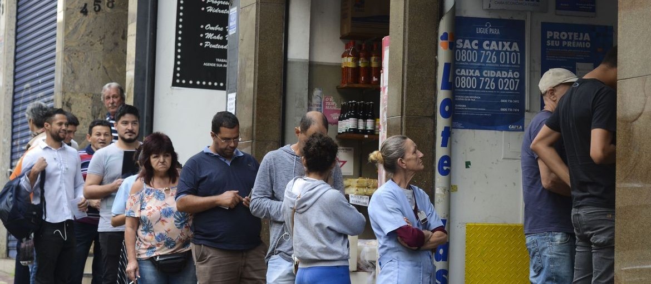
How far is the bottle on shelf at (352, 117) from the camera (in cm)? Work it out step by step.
Edges: (351, 101), (351, 133)
Physical span ≈ 32.3 cm
Span in pixels = 133 - 101 = 32 px
Focal length ≈ 1820 px
Distance = focal length · physical span / span in pixels = 1820 · 32.3 / 32 = 1837.1 cm
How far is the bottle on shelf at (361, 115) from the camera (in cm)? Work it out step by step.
Edges: (362, 101), (360, 133)
Physical span ≈ 33.1 cm
Span in pixels = √((362 - 360)² + (133 - 101)²) = 32 px
Distance = focal length · physical span / span in pixels = 1820 · 33.1 / 32 = 1882.6 cm
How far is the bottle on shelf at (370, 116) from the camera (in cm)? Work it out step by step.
Edges: (370, 102), (370, 134)
Physical span ≈ 33.2 cm
Span in pixels = 134 - 102 = 32 px
Distance = focal length · physical span / span in pixels = 1820 · 33.2 / 32 = 1888.3 cm
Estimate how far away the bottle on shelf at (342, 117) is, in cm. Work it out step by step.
Edges: (343, 102), (340, 133)
Physical span ≈ 32.7 cm
Span in pixels = √((343 - 340)² + (133 - 102)²) = 31 px
Distance = focal length · physical span / span in pixels = 1820 · 32.7 / 31 = 1919.8 cm
